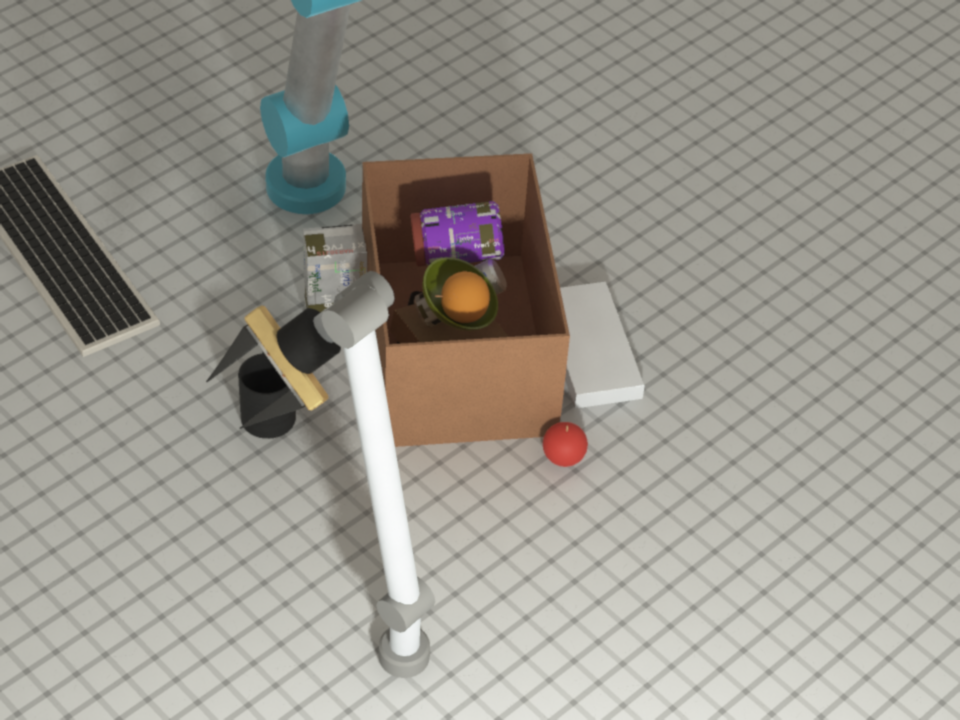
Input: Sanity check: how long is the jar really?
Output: 13 centimetres
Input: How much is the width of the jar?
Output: 8 centimetres
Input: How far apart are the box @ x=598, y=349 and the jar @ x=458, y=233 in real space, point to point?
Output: 29 centimetres
